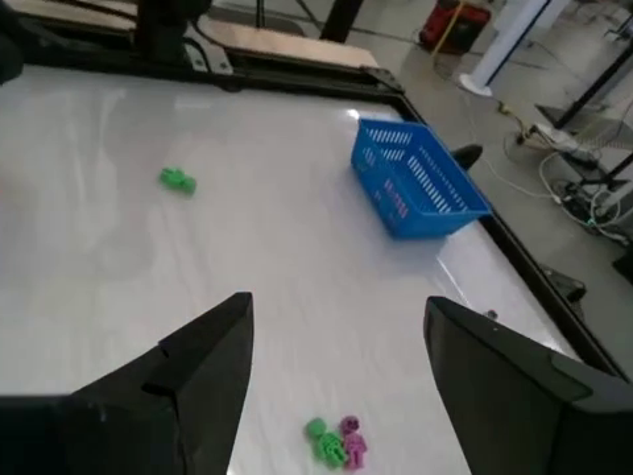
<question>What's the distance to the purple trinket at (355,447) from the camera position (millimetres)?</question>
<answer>298 millimetres</answer>
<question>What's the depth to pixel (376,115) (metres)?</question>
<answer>0.652 metres</answer>
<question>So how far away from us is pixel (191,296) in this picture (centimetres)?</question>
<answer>34.6 centimetres</answer>
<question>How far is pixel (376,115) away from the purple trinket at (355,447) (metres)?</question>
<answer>0.487 metres</answer>
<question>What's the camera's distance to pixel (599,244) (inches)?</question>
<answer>95.9 inches</answer>
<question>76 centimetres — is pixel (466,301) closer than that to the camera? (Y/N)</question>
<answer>Y</answer>
